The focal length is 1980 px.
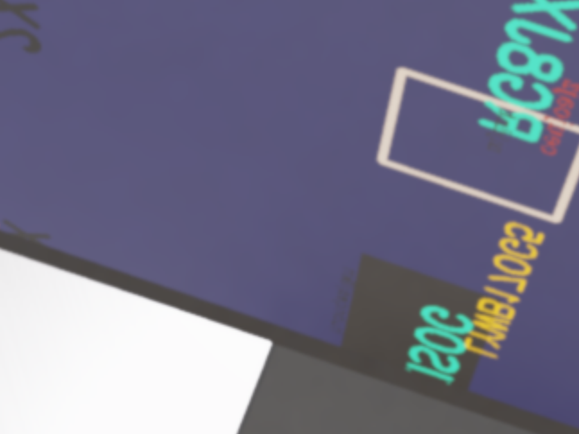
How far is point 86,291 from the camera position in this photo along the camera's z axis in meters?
0.617

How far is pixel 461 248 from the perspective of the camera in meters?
0.395

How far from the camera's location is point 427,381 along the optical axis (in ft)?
1.474

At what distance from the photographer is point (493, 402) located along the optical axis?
0.447 metres
